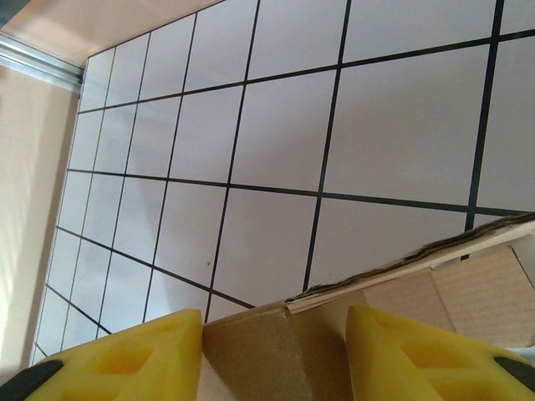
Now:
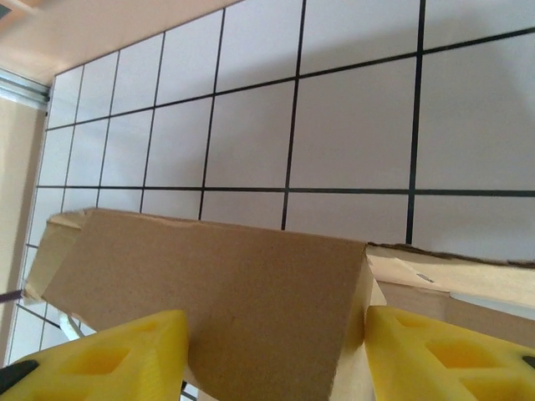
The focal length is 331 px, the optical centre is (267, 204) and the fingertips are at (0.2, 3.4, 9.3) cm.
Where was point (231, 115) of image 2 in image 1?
[263, 105]
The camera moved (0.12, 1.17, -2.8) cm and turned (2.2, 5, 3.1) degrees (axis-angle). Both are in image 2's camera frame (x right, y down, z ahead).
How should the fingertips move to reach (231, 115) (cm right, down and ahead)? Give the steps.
Match in image 1: (263, 105)
Lens distortion: small
Corrected for the turn = (263, 105) rotated by (-2.2, -5, -3.1) degrees = (229, 119)
Shift in y = 119 - 115 = 4 px, too small to triangulate
Depth by eye ~ 32.8 cm
Right of the camera = (x - centre x) * depth / focal length = (231 - 267) * 32.8 / 331 = -3.6 cm
Down from the camera = (y - centre y) * depth / focal length = (115 - 204) * 32.8 / 331 = -8.8 cm
From the fingertips = (right, down, depth) - fingertips = (-3.6, -8.8, 32.8) - (0.2, 3.4, 9.3) = (-3.8, -12.2, 23.5) cm
Would the fingertips close on that exact spot? no
